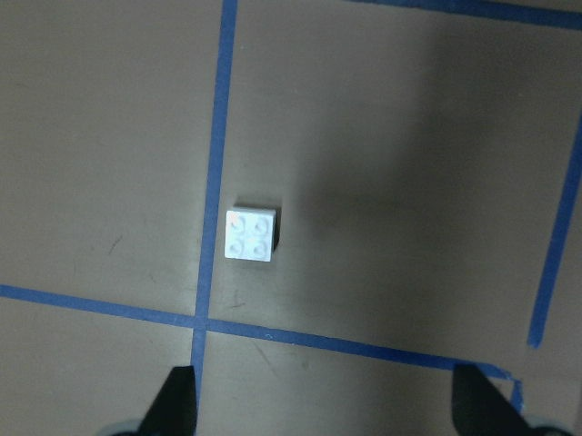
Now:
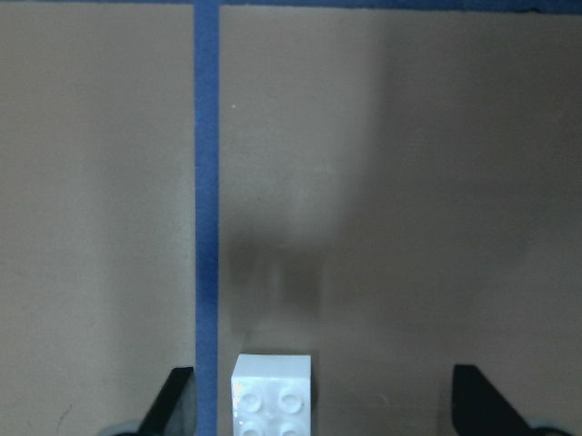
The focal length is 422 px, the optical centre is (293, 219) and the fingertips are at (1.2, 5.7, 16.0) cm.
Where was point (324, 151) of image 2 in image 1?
[295, 79]
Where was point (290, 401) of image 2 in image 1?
[260, 228]
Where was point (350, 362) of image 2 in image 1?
[300, 217]
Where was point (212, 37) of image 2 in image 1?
[234, 6]
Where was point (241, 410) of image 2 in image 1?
[230, 232]
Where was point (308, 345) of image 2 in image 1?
[275, 204]
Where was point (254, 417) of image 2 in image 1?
[238, 238]
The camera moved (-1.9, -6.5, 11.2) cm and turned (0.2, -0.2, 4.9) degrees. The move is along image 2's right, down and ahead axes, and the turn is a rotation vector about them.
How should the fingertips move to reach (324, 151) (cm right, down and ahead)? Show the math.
Same point in image 1: (295, 79)
Lens distortion: small
Corrected for the turn = (295, 79) rotated by (-0.2, 0.2, -4.9) degrees = (285, 81)
Shift in y = 81 − 151 = -70 px
Pixels from centre = 81 − 219 = -138 px
Depth = (focal length × move down − pixels from centre × move ahead) / shift = (422 × (-6.5) − (-138) × 11.2) / (-70) = (-2743 − (-1545.6)) / (-70) = -1197.4 / (-70) = 17.1 cm
Right of the camera = (x − centre x) × depth / focal length = (324 − 293) × 17.1 / 422 = 1.3 cm
Down from the camera = (y − centre y) × depth / focal length = (151 − 219) × 17.1 / 422 = -2.8 cm
Offset = (right, down, depth) − fingertips = (1.3, -2.8, 17.1) − (1.2, 5.7, 16.0) = (0.1, -8.5, 1.1) cm
Between the fingers? no
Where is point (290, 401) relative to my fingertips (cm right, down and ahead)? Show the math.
Same point in image 1: (260, 228)
Lens distortion: small
Corrected for the turn = (260, 228) rotated by (-0.2, 0.2, -4.9) degrees = (262, 232)
Shift in y = 232 − 401 = -169 px
Pixels from centre = 232 − 219 = 13 px
Depth = (focal length × move down − pixels from centre × move ahead) / shift = (422 × (-6.5) − 13 × 11.2) / (-169) = (-2743 − 145.6) / (-169) = -2888.6 / (-169) = 17.1 cm
Right of the camera = (x − centre x) × depth / focal length = (290 − 293) × 17.1 / 422 = -0.1 cm
Down from the camera = (y − centre y) × depth / focal length = (401 − 219) × 17.1 / 422 = 7.4 cm
Offset = (right, down, depth) − fingertips = (-0.1, 7.4, 17.1) − (1.2, 5.7, 16.0) = (-1.3, 1.7, 1.1) cm
Between the fingers? maybe
